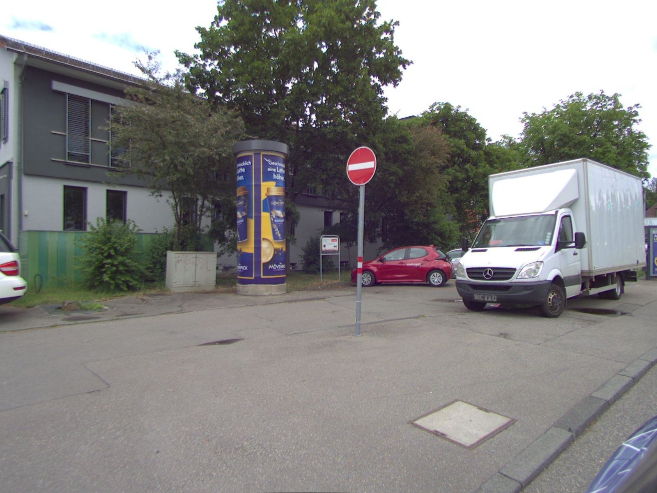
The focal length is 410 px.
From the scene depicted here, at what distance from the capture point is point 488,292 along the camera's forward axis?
8.74m

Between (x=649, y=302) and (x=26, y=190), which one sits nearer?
(x=649, y=302)

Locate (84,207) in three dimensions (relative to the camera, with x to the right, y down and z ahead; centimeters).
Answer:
(-931, -143, 1510)

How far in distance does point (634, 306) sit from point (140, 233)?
14461mm

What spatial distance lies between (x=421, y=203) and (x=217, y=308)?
1457 centimetres

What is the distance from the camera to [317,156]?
1547cm

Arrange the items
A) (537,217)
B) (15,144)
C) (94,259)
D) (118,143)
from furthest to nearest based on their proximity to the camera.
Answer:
1. (15,144)
2. (118,143)
3. (94,259)
4. (537,217)

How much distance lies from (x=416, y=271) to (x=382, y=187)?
4949 millimetres

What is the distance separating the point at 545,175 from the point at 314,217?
1558 cm

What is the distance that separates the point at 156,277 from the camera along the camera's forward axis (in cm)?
1297

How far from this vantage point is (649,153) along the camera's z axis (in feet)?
144

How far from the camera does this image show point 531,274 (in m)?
8.33

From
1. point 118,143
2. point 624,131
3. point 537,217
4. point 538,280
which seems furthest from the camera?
point 624,131

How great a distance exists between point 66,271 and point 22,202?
11.8 feet

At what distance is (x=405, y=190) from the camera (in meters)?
18.9

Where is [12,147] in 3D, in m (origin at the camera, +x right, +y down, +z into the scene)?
(-10.82, -3.26, 13.38)

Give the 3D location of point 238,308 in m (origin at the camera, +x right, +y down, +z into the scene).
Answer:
(-2.04, 1.36, 9.18)

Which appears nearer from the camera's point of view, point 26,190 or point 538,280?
point 538,280

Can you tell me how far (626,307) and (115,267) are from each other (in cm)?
1327

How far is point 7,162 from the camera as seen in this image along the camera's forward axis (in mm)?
13313

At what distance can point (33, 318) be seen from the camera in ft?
25.3

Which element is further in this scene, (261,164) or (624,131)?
(624,131)

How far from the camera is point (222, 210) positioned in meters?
15.1
